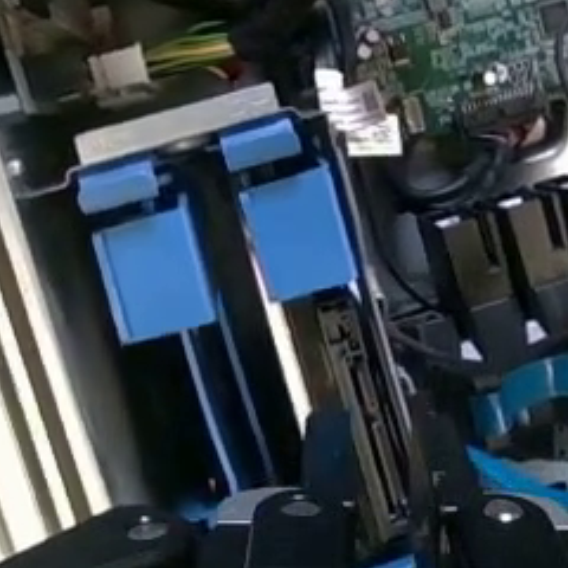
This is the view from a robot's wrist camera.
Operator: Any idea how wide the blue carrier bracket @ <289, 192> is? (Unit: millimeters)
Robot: Maybe 22 mm.
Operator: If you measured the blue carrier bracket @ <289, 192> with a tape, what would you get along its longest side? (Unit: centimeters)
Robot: Probably 4 cm.
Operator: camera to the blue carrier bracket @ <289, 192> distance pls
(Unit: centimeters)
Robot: Approximately 21 cm.
